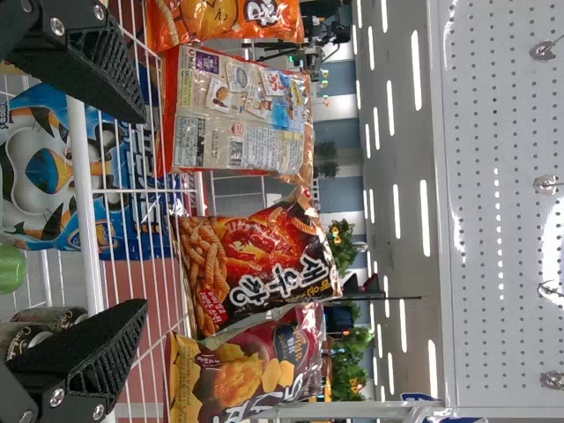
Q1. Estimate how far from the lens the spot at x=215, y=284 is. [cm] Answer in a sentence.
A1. The spot at x=215, y=284 has a depth from the camera of 44.2 cm.

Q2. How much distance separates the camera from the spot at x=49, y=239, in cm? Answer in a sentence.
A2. The z-distance from the camera to the spot at x=49, y=239 is 44.1 cm.

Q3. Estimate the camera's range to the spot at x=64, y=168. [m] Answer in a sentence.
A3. The range from the camera to the spot at x=64, y=168 is 0.443 m.

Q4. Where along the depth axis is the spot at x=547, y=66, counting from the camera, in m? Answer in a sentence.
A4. The spot at x=547, y=66 sits 0.462 m from the camera.

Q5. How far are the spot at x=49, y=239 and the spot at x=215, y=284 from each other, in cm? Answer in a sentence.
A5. A string stretched from the spot at x=49, y=239 to the spot at x=215, y=284 would measure 22.1 cm.

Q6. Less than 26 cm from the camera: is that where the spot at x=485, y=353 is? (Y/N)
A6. N

